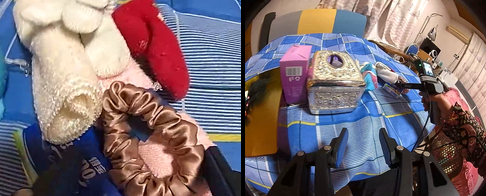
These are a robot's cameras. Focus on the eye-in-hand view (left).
Distance from camera to point (133, 25) minus distance to the brown scrunchie at pixel (151, 144): what is it (mm)?
47 mm

what's the real distance the blue packet at pixel (74, 177) to the brown scrunchie at pixel (151, 144)
(Unit: mm)
50 mm

Is the blue packet at pixel (74, 177) farther from the camera than point (187, 98), or is it the other way around?
point (187, 98)

Let me know the depth of point (44, 169). (Unit: mm)
128 mm

Let me know the depth of point (87, 61). (Unit: mm)
131 mm

Could you estimate how far point (80, 70) is from the camera (mm)?
118 mm

Does the camera see point (94, 44) at a greater distance than point (83, 86)?
yes

